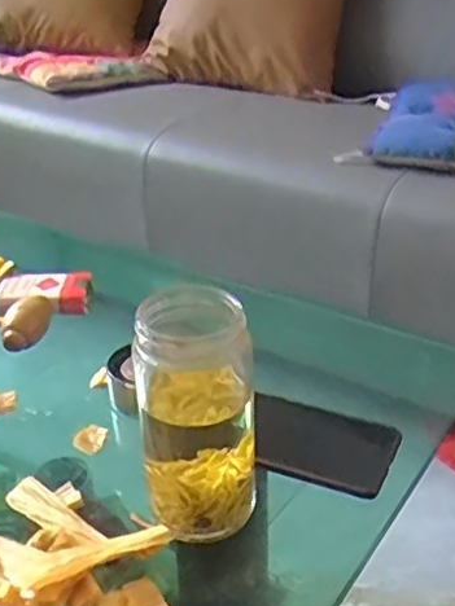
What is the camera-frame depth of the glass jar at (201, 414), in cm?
45.1
